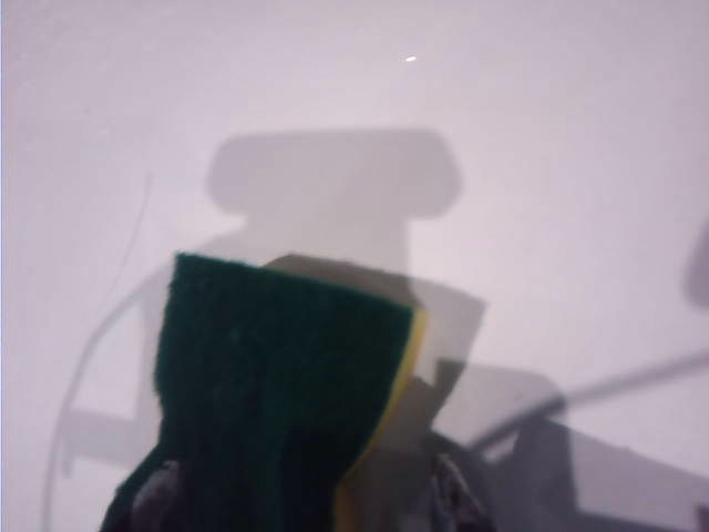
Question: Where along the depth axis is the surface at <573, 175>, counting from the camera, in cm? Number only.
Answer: 13.1

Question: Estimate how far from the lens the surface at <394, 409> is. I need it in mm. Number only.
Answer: 136

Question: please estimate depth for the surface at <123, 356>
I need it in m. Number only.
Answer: 0.180

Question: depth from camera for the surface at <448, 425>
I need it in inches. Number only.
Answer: 5.1

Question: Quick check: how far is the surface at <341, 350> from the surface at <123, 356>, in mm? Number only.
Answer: 93

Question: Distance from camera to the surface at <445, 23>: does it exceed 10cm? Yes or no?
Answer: Yes.

